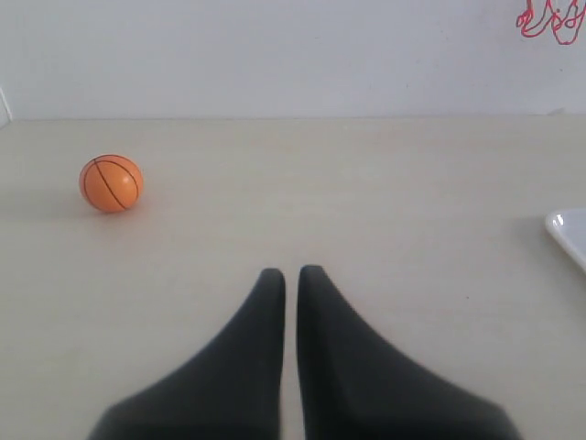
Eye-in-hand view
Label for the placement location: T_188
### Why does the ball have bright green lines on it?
The lines on the ball are dark, not bright green.

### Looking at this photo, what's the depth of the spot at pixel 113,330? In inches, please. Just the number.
14

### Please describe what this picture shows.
The picture shows a small orange ball with dark lines on a pale surface, with part of a white object at the right edge, red strands in the upper right corner, and dark gripper fingers in the foreground.

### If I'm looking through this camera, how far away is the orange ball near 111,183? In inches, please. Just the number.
18

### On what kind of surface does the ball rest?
The ball rests on a flat, pale beige surface that resembles a tabletop.

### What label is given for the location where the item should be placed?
The label given for the placement location is T_188.

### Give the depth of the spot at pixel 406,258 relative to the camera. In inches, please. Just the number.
16

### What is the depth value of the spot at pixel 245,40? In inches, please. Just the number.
25

